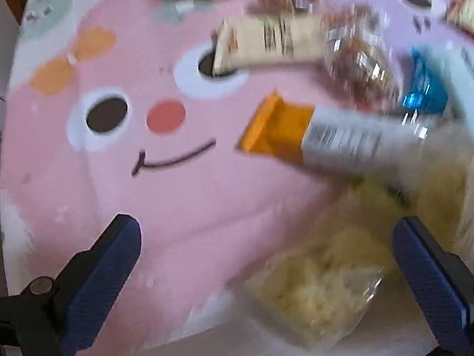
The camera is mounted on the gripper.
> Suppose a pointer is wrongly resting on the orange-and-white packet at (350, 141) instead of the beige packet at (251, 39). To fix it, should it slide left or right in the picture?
left
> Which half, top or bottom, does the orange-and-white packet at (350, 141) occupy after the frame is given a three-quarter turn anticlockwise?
bottom
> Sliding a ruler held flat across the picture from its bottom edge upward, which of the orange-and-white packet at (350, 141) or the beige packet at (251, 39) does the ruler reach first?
the orange-and-white packet
